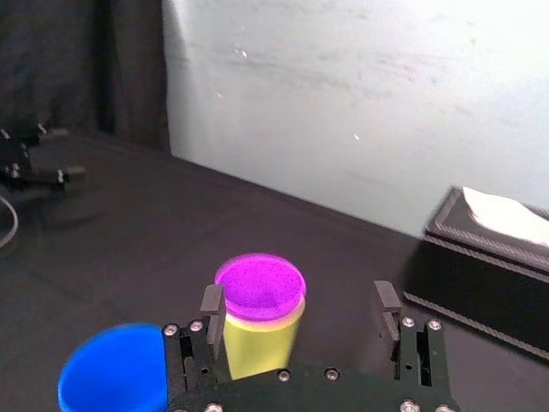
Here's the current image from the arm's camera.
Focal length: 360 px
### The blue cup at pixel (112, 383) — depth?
Approx. 22.6 centimeters

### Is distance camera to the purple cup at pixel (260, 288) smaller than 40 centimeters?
Yes

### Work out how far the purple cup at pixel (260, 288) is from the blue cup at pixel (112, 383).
Approx. 11.8 centimeters

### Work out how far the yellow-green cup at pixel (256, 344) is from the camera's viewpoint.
Approx. 23.9 centimeters

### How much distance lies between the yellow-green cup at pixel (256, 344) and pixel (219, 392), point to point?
Approx. 12.6 centimeters

